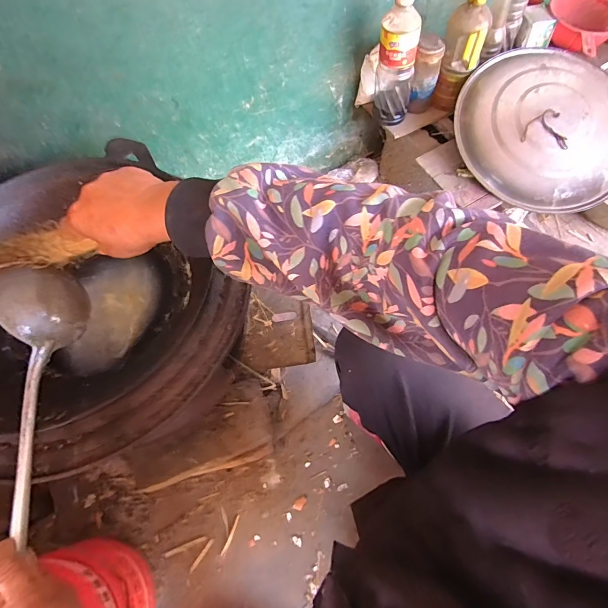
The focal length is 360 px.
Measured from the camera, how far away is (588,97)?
0.617 meters

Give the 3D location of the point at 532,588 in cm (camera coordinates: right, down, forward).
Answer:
(9.6, 11.7, 15.5)

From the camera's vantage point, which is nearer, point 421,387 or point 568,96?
point 421,387

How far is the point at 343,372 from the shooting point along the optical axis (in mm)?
433

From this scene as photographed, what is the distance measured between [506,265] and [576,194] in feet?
2.088

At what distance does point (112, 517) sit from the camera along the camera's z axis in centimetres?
74.0

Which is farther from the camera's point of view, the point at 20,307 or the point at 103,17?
the point at 103,17

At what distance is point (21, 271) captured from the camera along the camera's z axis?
44.2 centimetres

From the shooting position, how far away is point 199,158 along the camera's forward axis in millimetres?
760

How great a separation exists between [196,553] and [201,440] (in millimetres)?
215

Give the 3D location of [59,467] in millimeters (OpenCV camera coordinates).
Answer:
(-272, 180, 458)

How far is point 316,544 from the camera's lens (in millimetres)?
700

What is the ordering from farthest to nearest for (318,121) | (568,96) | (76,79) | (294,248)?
(318,121)
(568,96)
(76,79)
(294,248)

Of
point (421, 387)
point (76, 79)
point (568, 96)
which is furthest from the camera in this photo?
point (568, 96)

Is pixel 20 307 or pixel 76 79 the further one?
pixel 76 79

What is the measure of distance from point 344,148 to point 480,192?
1.414 feet

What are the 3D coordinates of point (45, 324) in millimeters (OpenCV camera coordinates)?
(-287, 19, 437)

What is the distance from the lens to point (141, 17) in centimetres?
50.0

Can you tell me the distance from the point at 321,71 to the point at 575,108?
1.722ft

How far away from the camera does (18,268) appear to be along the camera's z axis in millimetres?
442

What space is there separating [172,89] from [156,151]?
5.11 inches

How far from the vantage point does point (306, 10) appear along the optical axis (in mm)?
595

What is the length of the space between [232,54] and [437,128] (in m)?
0.499
